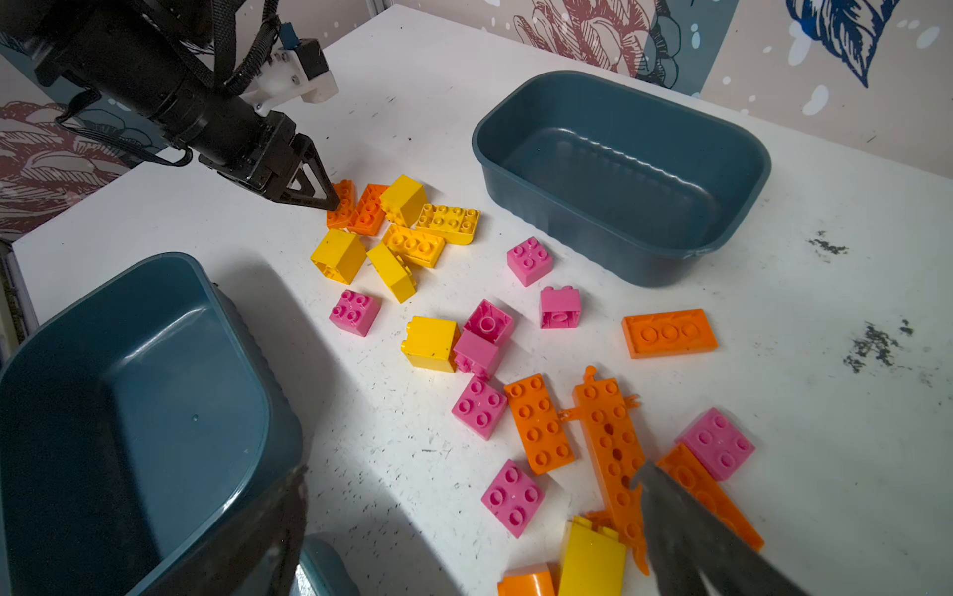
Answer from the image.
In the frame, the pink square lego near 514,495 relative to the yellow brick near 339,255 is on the right.
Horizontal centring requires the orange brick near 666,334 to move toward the left.
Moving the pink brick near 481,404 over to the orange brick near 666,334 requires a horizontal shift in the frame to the right.
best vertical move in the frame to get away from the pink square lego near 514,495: up
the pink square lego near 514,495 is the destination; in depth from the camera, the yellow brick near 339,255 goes closer
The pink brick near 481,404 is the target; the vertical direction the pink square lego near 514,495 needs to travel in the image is up.
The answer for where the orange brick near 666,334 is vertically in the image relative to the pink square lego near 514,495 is up.
